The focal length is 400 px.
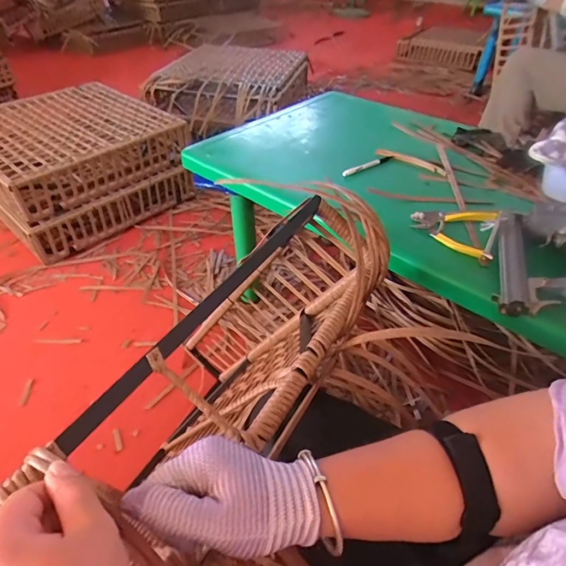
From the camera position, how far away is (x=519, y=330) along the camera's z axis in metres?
0.539

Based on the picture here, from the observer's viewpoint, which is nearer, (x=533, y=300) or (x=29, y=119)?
(x=533, y=300)

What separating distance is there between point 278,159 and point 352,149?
16.2cm

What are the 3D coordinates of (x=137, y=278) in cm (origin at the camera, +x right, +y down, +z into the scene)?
(-48.5, -1.5, 133.6)

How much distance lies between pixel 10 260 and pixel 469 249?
150.9cm

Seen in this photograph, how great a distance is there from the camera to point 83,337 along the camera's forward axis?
3.791 ft

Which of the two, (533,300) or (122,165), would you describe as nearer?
(533,300)

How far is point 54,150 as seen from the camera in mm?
1365

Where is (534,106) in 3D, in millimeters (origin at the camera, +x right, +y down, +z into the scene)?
(780, -548, 1244)

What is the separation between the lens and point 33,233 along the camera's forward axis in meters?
1.317

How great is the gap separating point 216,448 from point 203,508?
36mm

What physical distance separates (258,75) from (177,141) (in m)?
0.713

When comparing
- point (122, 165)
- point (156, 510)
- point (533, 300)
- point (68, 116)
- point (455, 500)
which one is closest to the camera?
point (156, 510)

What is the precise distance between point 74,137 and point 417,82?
1.617m

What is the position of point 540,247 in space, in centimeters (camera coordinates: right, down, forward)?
(37.5, -5.1, 58.4)

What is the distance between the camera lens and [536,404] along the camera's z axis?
302mm

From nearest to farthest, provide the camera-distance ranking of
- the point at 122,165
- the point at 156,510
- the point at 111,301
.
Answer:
the point at 156,510 → the point at 111,301 → the point at 122,165

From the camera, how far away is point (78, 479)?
0.807 ft

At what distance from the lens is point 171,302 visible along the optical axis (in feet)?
4.108

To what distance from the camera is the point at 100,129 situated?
1.462 meters

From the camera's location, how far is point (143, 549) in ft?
0.849

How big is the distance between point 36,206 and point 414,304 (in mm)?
1197

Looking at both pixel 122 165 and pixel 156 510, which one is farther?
pixel 122 165
